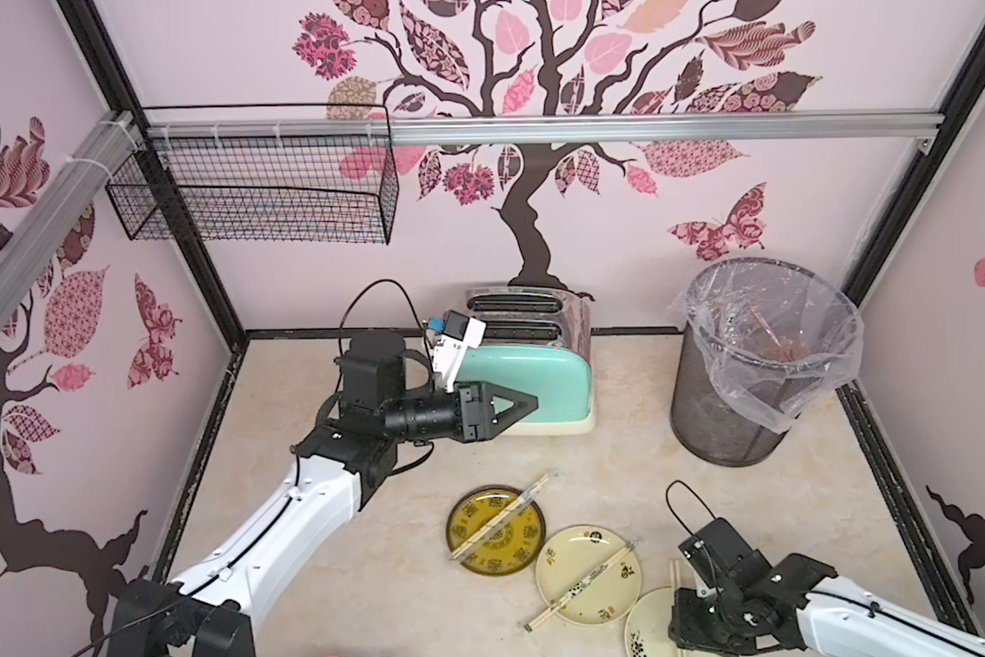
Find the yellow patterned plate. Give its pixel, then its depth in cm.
(514, 548), 95.0 cm
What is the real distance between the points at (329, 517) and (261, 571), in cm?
9.3
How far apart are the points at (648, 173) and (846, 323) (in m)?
0.393
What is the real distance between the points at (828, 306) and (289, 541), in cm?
80.7
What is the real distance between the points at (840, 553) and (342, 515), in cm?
75.3
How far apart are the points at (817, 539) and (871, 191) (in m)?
0.605
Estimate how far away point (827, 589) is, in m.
0.594
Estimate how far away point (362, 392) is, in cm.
62.7
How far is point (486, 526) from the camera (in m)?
0.953
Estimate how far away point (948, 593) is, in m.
0.958
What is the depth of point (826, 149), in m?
1.013
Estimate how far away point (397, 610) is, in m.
0.904
